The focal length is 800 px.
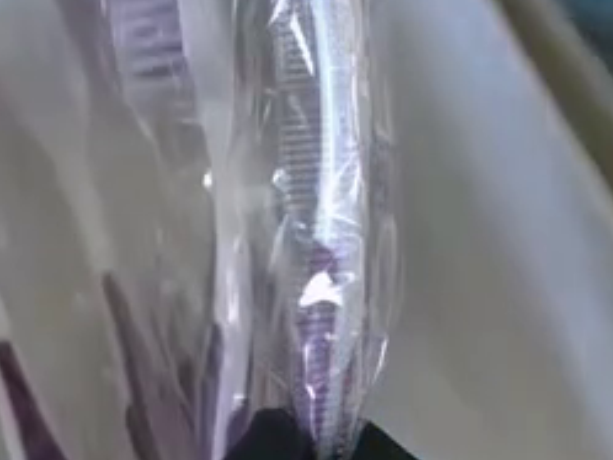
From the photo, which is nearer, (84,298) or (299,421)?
(299,421)

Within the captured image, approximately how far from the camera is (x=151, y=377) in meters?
0.12

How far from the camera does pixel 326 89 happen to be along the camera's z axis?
0.358 feet

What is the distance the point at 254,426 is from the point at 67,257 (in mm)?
45

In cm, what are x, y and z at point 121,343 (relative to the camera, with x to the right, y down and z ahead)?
(-3.0, 1.8, 12.5)

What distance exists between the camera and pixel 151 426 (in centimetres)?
12.5

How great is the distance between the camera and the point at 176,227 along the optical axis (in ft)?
0.41

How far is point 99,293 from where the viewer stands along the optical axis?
125mm

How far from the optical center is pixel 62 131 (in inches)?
4.87

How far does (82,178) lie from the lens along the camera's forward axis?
0.12 m

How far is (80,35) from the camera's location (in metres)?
0.12

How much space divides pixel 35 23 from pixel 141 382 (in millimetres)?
58

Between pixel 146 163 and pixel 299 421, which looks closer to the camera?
pixel 299 421

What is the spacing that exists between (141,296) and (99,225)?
1.3cm

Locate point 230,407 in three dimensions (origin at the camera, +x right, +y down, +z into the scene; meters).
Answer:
(-0.012, 0.027, 0.117)
